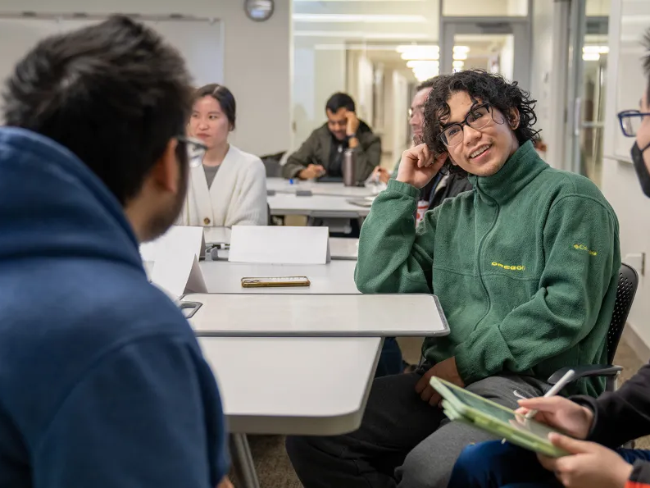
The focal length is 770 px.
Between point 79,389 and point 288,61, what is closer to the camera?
point 79,389

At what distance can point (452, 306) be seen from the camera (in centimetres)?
192

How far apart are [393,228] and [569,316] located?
541mm

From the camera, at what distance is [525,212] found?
1795mm

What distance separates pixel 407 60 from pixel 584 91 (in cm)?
271

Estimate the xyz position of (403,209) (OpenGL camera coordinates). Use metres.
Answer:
(0.21, 0.09, -2.04)

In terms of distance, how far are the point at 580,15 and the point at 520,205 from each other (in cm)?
531

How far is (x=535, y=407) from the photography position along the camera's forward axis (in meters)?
1.28

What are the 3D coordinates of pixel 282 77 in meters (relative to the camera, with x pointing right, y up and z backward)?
(-0.45, 1.75, -8.13)

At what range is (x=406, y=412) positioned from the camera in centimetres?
181

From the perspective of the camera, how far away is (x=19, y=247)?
0.75 m

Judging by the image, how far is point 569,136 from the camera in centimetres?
688

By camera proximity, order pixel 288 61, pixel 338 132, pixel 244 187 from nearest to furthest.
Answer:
pixel 244 187, pixel 338 132, pixel 288 61

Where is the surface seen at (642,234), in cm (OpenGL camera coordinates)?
(159, 5, -383)

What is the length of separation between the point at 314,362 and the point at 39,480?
70 centimetres

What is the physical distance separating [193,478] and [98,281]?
22cm

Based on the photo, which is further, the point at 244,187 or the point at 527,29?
the point at 527,29

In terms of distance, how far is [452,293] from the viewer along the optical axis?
193cm

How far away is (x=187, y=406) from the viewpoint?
0.77m

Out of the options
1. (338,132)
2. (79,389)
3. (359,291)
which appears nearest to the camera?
(79,389)

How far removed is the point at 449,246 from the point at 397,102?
736 centimetres

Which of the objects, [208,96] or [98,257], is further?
[208,96]

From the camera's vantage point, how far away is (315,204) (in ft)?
13.3
